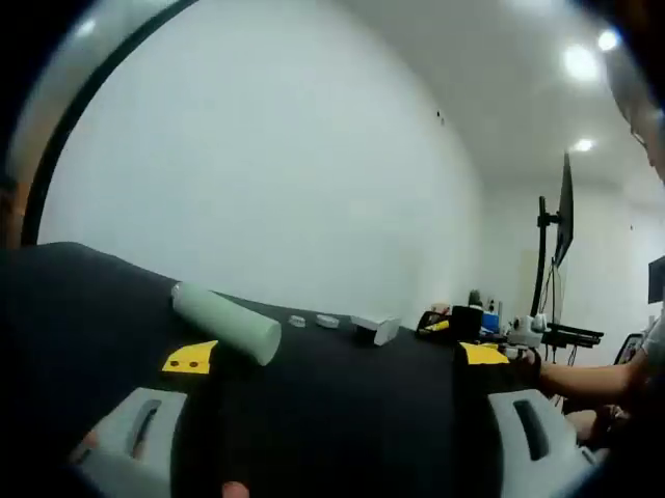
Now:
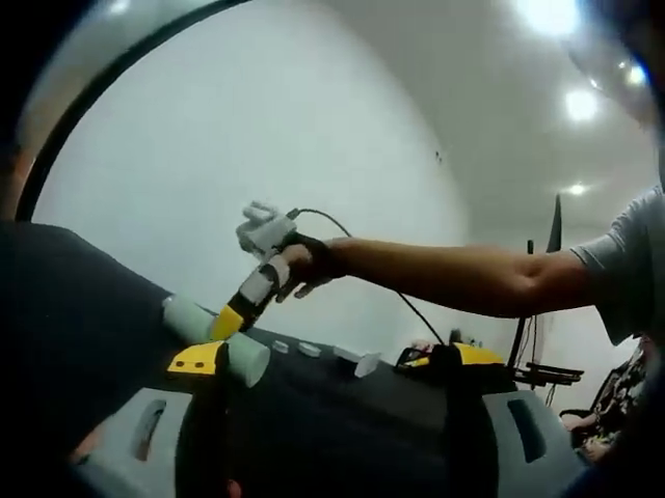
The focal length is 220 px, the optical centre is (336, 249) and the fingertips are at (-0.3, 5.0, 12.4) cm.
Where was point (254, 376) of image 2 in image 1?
[266, 354]
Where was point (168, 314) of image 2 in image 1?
[177, 303]
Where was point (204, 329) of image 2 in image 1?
[215, 312]
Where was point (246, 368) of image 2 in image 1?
[255, 347]
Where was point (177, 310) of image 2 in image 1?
[185, 298]
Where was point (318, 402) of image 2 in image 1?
[330, 384]
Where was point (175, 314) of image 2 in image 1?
[184, 302]
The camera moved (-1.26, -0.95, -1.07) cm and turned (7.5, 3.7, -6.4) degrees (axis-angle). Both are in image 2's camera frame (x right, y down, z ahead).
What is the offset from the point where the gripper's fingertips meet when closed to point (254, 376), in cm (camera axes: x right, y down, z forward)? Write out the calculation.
Match in image 1: (266, 354)
Lens distortion: too large to triangulate
Depth: about 21.2 cm
Right of the camera: about -9.7 cm
Down from the camera: about 14.8 cm
Offset = (right, down, depth) - fingertips = (-9.7, 14.8, 21.2) - (-0.3, 5.0, 12.4) = (-9.4, 9.8, 8.8) cm
Between the fingers? no
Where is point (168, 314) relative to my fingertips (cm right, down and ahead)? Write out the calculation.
Match in image 1: (177, 303)
Lens distortion: too large to triangulate
Depth: about 21.9 cm
Right of the camera: about -22.3 cm
Down from the camera: about 8.7 cm
Offset = (right, down, depth) - fingertips = (-22.3, 8.7, 21.9) - (-0.3, 5.0, 12.4) = (-22.0, 3.7, 9.5) cm
Between the fingers? no
